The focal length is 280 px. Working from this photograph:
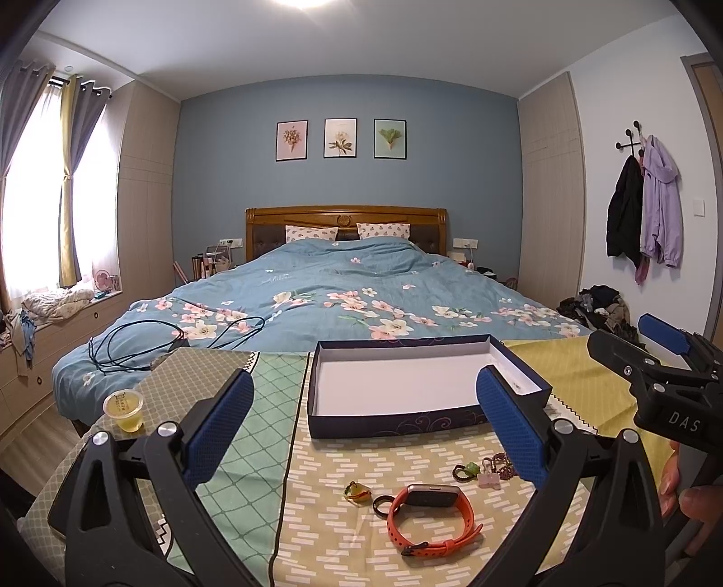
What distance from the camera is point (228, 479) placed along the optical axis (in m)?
0.185

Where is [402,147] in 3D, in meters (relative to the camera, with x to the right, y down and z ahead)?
(0.346, -1.305, 2.288)

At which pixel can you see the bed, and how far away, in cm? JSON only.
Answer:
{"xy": [344, 289], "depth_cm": 103.0}

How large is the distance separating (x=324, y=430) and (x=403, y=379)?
0.516 feet

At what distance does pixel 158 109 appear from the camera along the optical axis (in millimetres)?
1703

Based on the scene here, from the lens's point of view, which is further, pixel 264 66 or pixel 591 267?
pixel 264 66

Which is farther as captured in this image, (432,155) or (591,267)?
(432,155)

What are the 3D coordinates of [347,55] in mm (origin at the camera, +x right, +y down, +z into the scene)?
(-147, -2012, 1737)

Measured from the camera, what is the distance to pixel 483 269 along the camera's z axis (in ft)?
8.300

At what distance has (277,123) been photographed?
219.0cm

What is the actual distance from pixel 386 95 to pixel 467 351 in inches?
102.25

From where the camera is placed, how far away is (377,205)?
240.9 centimetres

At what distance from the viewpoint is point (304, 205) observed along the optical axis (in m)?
2.386

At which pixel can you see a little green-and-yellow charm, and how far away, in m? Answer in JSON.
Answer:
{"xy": [356, 491], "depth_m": 0.186}

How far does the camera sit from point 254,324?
0.841m

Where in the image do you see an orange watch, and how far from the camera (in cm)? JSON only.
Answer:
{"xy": [432, 519], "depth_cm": 16.0}

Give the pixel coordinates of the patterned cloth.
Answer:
(326, 533)

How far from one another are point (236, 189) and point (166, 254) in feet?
3.286

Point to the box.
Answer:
(515, 384)

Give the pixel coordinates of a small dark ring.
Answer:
(383, 502)

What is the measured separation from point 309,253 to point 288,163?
0.978 meters

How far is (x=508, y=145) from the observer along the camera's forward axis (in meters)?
2.281

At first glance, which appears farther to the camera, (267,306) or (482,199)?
(482,199)
